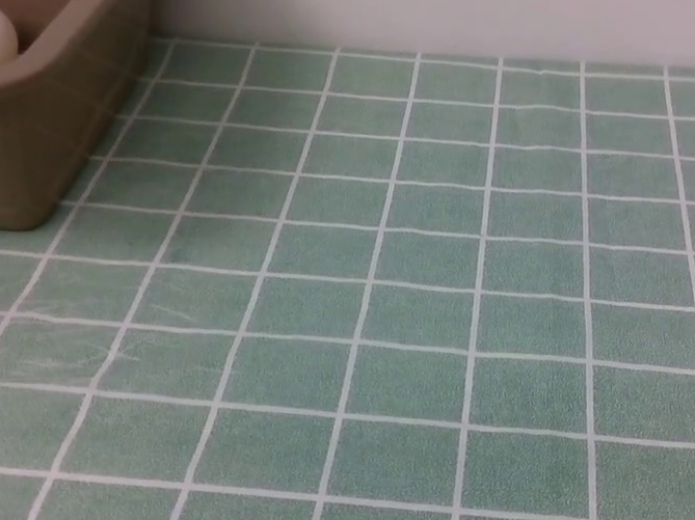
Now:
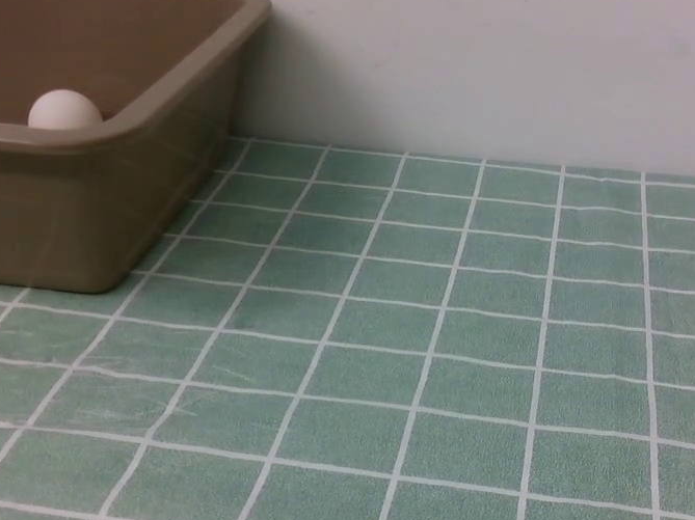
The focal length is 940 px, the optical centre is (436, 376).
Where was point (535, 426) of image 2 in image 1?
[475, 353]
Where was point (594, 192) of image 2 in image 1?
[533, 88]
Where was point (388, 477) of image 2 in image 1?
[332, 416]
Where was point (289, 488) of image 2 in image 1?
[236, 433]
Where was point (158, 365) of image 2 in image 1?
[96, 307]
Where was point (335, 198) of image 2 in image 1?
[265, 106]
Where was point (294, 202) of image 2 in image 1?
[223, 114]
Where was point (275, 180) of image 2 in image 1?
[203, 87]
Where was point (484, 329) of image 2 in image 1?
[423, 250]
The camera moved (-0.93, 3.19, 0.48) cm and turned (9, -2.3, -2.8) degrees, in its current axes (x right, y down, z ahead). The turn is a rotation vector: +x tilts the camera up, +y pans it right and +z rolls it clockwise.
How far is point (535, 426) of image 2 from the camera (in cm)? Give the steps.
In image 1: (475, 353)
Lens distortion: small
Without the rotation = (475, 353) rotated by (-9, 2.3, 2.8) degrees = (511, 504)
Disparity in y = 504 − 426 = 78 px
Pixels from centre = 504 − 376 = 128 px
Depth = (focal length × move down − pixels from centre × move ahead) / disparity = (940 × 3.19 − 128 × 0.48) / 78 = (2998.6 − 61.44) / 78 = 2937.16 / 78 = 37.7 cm
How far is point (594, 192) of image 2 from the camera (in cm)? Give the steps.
In image 1: (533, 88)
Lens distortion: small
Without the rotation = (533, 88) rotated by (-9, 2.3, 2.8) degrees = (577, 248)
Disparity in y = 248 − 192 = 56 px
Pixels from centre = 248 − 376 = -128 px
Depth = (focal length × move down − pixels from centre × move ahead) / disparity = (940 × 3.19 − (-128) × 0.48) / 56 = (2998.6 − (-61.44)) / 56 = 3060.04 / 56 = 54.6 cm
